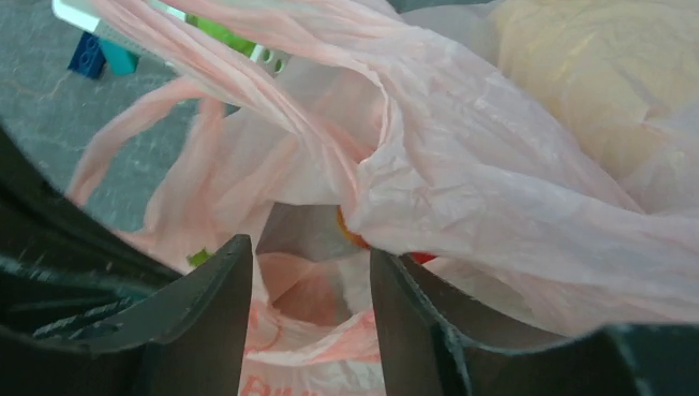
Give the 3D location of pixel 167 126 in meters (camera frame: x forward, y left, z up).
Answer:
(0.379, 0.154, 0.061)

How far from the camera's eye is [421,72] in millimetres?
124

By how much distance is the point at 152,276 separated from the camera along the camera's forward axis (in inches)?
7.01

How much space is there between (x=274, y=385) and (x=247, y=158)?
10.9 centimetres

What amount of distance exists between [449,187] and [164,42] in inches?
3.23

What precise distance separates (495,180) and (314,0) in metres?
0.070

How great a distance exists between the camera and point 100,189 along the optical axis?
0.391 meters

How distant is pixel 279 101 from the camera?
12.2cm

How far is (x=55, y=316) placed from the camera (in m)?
0.163

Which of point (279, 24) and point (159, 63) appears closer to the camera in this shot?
point (279, 24)

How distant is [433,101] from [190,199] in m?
0.131

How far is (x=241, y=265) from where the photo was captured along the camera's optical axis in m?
0.127

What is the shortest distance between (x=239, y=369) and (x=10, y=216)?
86 millimetres

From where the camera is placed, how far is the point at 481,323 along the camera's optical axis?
7.9 centimetres

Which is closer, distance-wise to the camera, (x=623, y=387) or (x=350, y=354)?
(x=623, y=387)

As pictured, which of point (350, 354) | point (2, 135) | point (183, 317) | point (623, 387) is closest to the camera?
point (623, 387)

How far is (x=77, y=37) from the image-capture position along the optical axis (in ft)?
1.465

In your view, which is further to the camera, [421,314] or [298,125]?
[298,125]

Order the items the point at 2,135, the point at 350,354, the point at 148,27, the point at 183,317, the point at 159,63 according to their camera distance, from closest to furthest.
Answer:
1. the point at 183,317
2. the point at 148,27
3. the point at 2,135
4. the point at 350,354
5. the point at 159,63

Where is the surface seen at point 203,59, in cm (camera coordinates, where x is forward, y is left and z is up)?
(11.9, 3.9, 3.7)

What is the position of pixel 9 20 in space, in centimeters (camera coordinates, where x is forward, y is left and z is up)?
(49.6, 39.2, 20.4)

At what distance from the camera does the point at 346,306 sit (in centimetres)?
28.9

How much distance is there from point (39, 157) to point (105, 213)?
0.117 m
